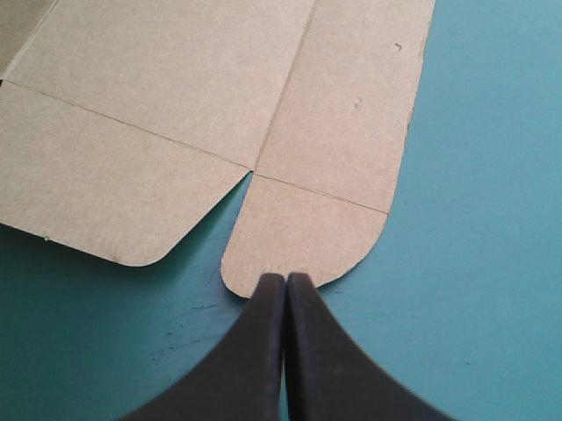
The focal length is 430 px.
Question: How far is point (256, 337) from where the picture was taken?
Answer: Relative to the camera, point (256, 337) sits at a depth of 85 mm.

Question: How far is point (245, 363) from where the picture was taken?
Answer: Relative to the camera, point (245, 363) sits at a depth of 76 mm.

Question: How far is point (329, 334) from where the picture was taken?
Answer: Relative to the camera, point (329, 334) sits at a depth of 87 mm.

